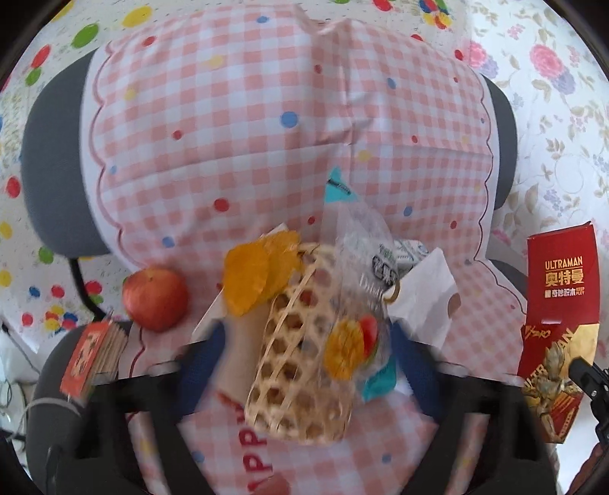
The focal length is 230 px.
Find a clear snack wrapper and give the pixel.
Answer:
(362, 289)

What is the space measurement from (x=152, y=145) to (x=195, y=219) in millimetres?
87

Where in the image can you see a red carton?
[560,328]

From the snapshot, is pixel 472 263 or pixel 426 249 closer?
pixel 426 249

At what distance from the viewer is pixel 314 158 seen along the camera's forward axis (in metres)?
0.204

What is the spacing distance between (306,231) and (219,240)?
0.308 ft

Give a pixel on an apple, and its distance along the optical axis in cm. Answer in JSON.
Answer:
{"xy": [156, 299], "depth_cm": 20.7}

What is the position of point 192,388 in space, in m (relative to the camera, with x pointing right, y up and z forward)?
(-0.044, -0.049, 0.072)

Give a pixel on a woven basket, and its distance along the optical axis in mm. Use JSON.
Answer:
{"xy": [301, 366], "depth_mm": 121}

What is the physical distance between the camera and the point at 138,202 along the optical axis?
0.185 m

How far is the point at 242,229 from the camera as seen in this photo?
0.226 metres

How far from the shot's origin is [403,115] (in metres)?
0.211

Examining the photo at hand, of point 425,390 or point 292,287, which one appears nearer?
point 425,390

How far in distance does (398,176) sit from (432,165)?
0.199 feet

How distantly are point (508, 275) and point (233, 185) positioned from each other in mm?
466

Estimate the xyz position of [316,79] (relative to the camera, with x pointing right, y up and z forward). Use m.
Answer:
(0.009, 0.163, 0.166)

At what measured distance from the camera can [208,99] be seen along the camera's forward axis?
0.156 metres

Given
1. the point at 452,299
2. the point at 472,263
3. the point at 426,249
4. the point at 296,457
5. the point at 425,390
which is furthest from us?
the point at 472,263

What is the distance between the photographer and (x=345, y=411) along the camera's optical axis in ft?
0.371

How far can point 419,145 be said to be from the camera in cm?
23.2

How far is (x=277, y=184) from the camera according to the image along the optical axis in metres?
0.206
